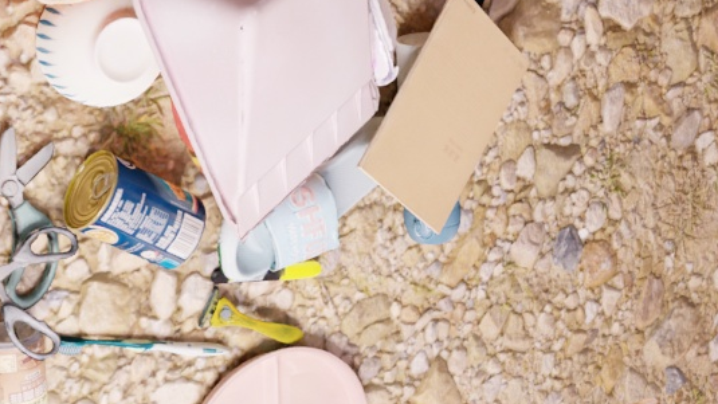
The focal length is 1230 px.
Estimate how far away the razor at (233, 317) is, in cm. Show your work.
Opposite edges: (209, 295), (300, 340)
Real size parallel to the image plane ≈ 10.2 cm
Size in pixels = sqrt((300 - 209)^2 + (340 - 295)^2) = 102 px
Distance from the camera = focal length * real size / size in pixels = 1230 * 10.2 / 102 = 123.0 cm
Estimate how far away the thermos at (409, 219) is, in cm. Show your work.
Opposite edges: (424, 33), (432, 245)
Real size parallel to the image plane ≈ 22.2 cm
Size in pixels = sqrt((432 - 424)^2 + (245 - 33)^2) = 212 px
Distance from the camera = focal length * real size / size in pixels = 1230 * 22.2 / 212 = 128.8 cm
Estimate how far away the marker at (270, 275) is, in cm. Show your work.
Opposite edges: (210, 278), (321, 268)
Real size parallel to the image plane ≈ 11.3 cm
Size in pixels = sqrt((321 - 210)^2 + (278 - 268)^2) = 111 px
Distance from the camera = focal length * real size / size in pixels = 1230 * 11.3 / 111 = 125.2 cm
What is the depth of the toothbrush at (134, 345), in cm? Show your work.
Opposite edges: (59, 345), (230, 349)
Real size parallel to the image plane ≈ 16.3 cm
Size in pixels = sqrt((230 - 59)^2 + (349 - 345)^2) = 171 px
Distance from the camera = focal length * real size / size in pixels = 1230 * 16.3 / 171 = 117.2 cm
